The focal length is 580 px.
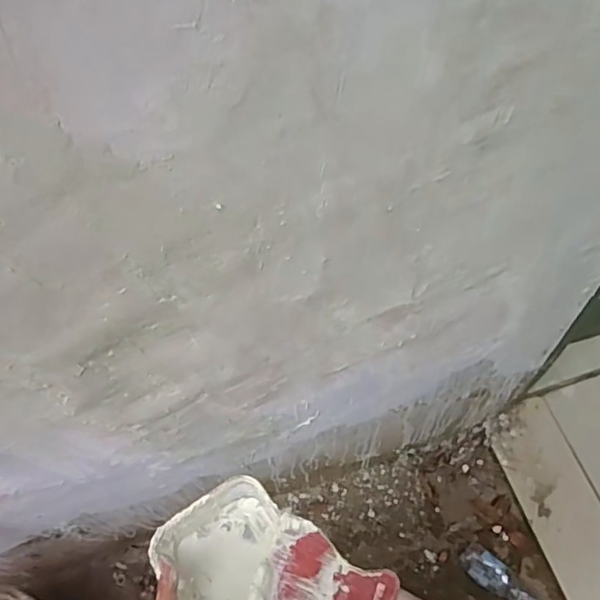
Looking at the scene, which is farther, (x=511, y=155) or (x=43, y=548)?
(x=43, y=548)

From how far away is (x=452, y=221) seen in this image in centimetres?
71.6

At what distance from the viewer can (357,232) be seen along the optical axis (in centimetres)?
67.0

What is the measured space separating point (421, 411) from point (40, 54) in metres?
1.12

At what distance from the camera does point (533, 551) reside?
58.39 inches

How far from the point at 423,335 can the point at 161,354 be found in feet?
1.47

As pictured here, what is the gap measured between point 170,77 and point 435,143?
0.901 feet

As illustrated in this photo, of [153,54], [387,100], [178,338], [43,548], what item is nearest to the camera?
[153,54]

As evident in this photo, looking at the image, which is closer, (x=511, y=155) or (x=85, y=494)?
(x=511, y=155)

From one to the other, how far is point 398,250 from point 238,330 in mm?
231

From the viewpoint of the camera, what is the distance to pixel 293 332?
2.701 feet

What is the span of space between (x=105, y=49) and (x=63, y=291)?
0.27 m

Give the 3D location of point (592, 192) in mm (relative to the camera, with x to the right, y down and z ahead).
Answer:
(382, -138, 778)

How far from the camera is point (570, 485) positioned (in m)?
1.55

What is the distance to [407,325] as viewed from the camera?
92.4cm

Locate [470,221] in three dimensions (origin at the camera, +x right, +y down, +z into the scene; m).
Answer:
(0.210, -0.096, 0.732)

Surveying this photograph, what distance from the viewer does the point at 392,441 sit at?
1.48 metres

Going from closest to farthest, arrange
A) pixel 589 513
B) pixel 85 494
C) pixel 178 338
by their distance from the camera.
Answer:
pixel 178 338 → pixel 85 494 → pixel 589 513

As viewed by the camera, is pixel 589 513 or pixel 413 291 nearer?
pixel 413 291

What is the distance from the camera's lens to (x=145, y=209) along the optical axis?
0.53m

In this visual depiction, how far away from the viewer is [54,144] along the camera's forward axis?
0.45 meters

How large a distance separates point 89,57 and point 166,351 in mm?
425

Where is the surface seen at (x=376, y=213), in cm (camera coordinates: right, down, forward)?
(8.4, -9.4, 65.3)
